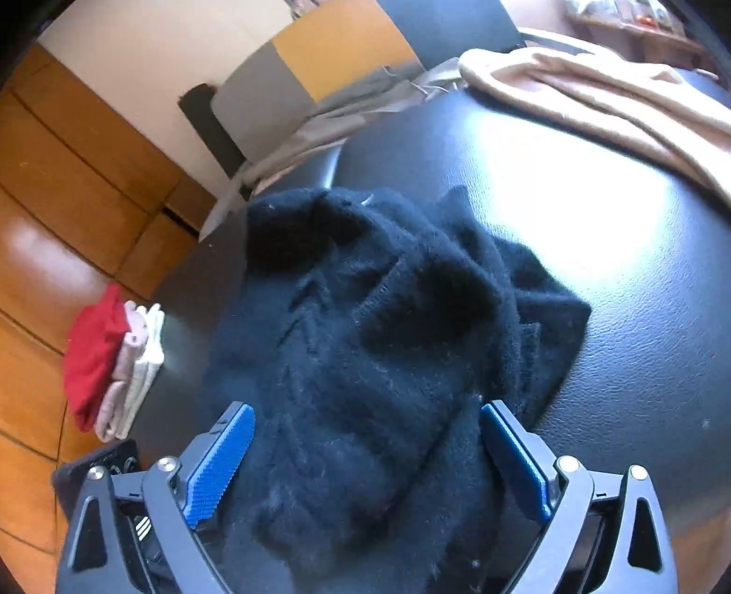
camera distance: pixel (574, 244) less than pixel (517, 224)?
yes

Of the two, pixel (402, 486) and pixel (217, 91), which one is farther back? Answer in a sentence.
Pixel (217, 91) is further.

What's the camera depth reading for pixel (349, 406)? Tell me briefly.
Approximately 14.1 centimetres.

What distance is pixel (597, 325) from the camera at? Tell me briefly.
Around 11.8 centimetres.

So how far away from us is pixel (211, 490) in this picture? Tell me briefly.
About 6.4 centimetres from the camera.

